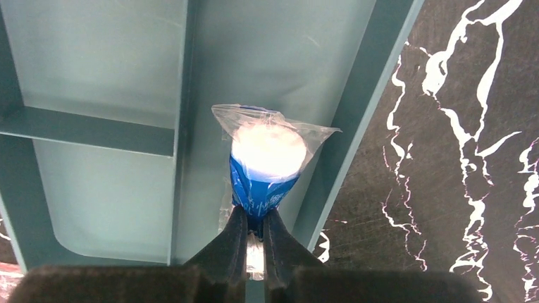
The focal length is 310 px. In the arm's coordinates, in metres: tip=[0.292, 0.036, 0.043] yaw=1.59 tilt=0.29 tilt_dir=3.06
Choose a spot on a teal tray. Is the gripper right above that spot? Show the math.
Teal tray: pixel (96, 77)
Spot straight below the gripper: (256, 211)
Gap right in the picture ≈ -0.071 m
Gap up in the picture ≈ 0.058 m
Picture right, in the arm's axes = (cos(yaw), sin(yaw)) = (cos(1.59), sin(1.59)) = (-0.019, 1.000)
Picture up, in the arm's axes = (-sin(yaw), cos(yaw)) = (-1.000, -0.019)
Move = gap right × picture right + gap up × picture up = -0.071 × (-0.019, 1.000) + 0.058 × (-1.000, -0.019) = (-0.057, -0.072) m
Goal = tip + move = (0.292, 0.036) + (-0.057, -0.072) = (0.235, -0.036) m
Length of the move = √((-0.057)² + (-0.072)²) = 0.092 m
Lined up (within 0.02 m)? 0.092 ≥ 0.02, so no
